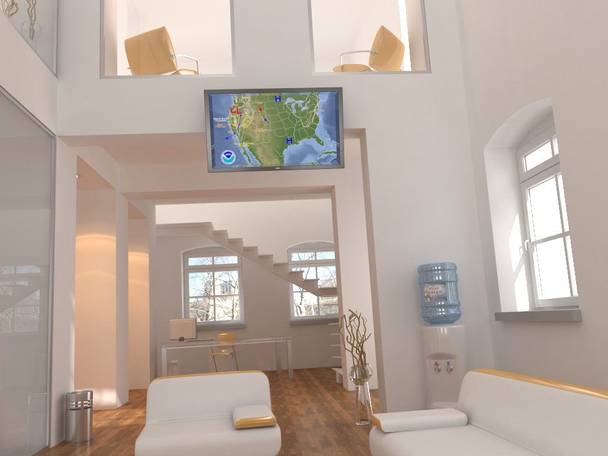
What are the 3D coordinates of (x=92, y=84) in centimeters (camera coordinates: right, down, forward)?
(-218, -147, 559)

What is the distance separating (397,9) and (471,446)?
484 cm

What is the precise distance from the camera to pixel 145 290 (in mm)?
9661

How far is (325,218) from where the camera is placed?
39.7ft

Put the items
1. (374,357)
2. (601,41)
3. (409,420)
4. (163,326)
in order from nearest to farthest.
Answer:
(409,420) → (601,41) → (374,357) → (163,326)

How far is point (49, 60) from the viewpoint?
17.8ft

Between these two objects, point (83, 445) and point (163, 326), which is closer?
point (83, 445)

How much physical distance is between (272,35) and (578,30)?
3115 mm

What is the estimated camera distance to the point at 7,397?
423 centimetres

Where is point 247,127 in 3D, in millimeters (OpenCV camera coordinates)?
(-566, -1009, 5465)

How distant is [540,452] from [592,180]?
6.71ft

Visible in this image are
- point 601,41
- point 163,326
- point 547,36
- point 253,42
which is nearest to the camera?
point 601,41

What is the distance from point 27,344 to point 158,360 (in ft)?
22.8

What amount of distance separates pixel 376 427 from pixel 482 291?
8.57 feet

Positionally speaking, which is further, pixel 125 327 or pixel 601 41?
pixel 125 327

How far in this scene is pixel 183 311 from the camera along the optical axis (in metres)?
11.7

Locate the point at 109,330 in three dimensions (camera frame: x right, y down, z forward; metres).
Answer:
(-2.64, 1.39, 7.36)

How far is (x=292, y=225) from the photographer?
12013 mm

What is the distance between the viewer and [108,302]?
7415mm

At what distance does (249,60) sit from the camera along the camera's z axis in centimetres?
577

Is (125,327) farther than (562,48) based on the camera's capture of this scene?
Yes

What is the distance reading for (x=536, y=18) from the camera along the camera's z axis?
4367mm

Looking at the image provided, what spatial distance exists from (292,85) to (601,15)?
9.92 feet
